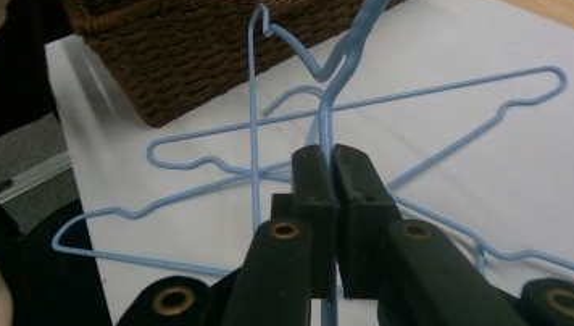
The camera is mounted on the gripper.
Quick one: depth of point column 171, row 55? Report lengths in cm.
31.7
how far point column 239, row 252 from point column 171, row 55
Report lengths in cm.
18.6
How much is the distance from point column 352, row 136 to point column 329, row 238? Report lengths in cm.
24.3
